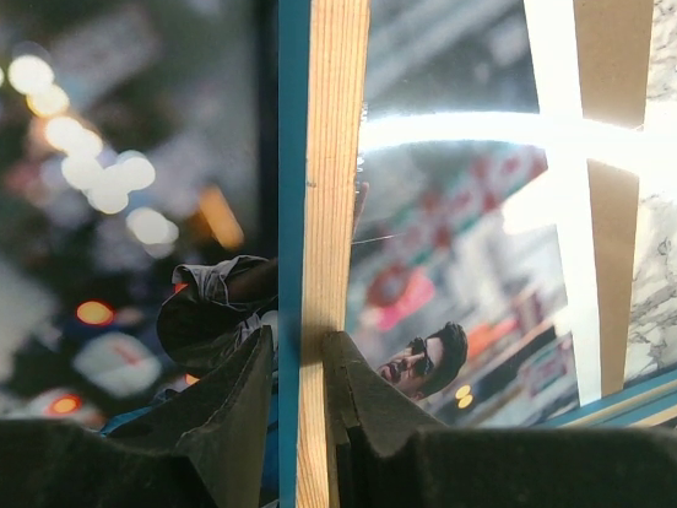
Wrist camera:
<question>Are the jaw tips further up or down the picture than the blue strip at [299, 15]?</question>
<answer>down</answer>
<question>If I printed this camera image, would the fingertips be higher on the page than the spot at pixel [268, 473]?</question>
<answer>yes</answer>
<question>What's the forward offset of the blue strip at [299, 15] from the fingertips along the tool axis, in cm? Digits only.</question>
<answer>3.6</answer>
